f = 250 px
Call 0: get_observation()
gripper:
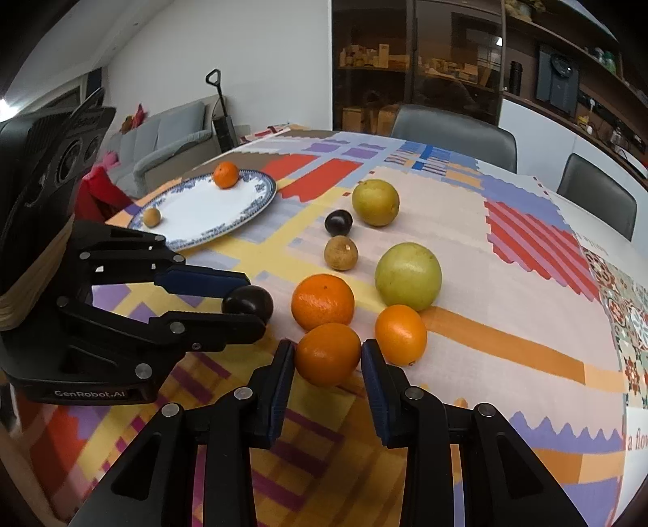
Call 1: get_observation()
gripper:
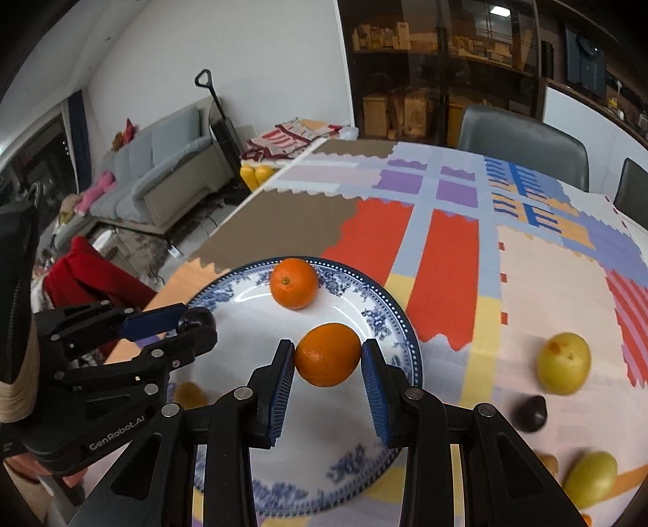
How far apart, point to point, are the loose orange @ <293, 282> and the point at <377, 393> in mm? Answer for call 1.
125

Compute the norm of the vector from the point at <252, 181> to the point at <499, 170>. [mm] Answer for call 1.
1046

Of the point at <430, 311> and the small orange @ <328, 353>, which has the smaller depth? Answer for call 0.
small orange @ <328, 353>

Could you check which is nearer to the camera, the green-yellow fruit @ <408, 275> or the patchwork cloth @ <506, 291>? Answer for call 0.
green-yellow fruit

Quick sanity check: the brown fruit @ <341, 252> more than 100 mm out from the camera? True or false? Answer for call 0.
True.

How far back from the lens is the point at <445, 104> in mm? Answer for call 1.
760

